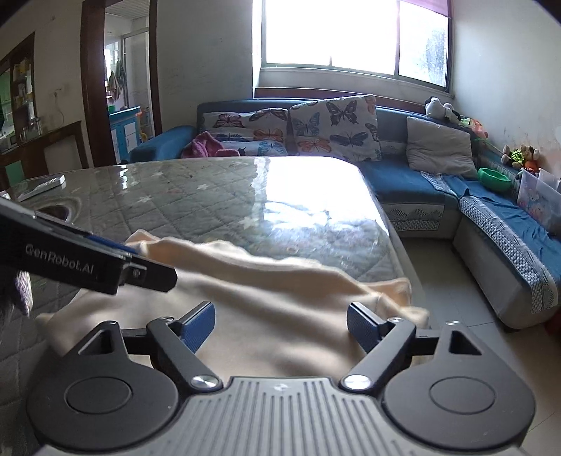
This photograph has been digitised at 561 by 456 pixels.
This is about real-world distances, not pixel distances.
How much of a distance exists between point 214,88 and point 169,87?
375mm

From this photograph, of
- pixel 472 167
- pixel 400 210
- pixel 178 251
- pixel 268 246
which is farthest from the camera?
pixel 472 167

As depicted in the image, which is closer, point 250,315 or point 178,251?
point 250,315

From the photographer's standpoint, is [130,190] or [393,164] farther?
[393,164]

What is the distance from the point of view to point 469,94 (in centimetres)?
172.1

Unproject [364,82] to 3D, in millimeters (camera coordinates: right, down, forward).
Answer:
(810, -1544, 2080)

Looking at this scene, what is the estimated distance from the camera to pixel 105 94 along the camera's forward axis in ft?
5.785

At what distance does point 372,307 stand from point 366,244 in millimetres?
134

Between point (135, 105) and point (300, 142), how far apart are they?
3250 millimetres

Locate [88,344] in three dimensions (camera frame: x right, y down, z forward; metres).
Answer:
(-0.064, 0.034, 0.064)

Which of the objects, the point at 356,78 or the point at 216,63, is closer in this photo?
the point at 216,63

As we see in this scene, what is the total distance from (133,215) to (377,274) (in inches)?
13.13

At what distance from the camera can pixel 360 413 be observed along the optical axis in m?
0.046

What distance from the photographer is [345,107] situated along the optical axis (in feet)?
5.040

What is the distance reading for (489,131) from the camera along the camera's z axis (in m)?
1.564

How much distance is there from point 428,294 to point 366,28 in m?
2.487

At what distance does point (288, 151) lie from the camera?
165.5cm

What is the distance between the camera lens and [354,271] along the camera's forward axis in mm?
246

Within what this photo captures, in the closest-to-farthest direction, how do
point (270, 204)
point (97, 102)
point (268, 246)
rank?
point (268, 246), point (270, 204), point (97, 102)

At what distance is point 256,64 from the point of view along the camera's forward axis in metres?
1.743

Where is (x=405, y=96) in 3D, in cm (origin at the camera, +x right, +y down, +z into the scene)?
(124.6, -145.9, 210.0)

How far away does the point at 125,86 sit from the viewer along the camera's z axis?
2833 millimetres

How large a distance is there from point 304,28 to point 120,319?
2.767 meters
